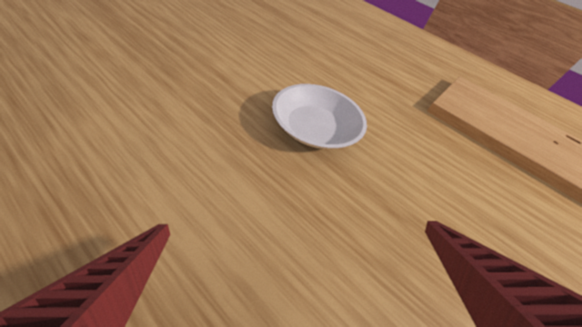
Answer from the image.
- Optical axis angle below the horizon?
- 48°.
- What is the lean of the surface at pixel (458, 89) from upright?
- 90°.
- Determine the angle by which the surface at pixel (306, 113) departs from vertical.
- 90°.
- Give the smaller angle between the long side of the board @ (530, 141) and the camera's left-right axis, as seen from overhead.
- 42°.
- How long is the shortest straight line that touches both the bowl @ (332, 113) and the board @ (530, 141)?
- 95mm.
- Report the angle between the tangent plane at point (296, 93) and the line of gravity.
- 38°.
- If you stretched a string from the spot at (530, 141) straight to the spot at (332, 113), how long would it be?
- 199mm.
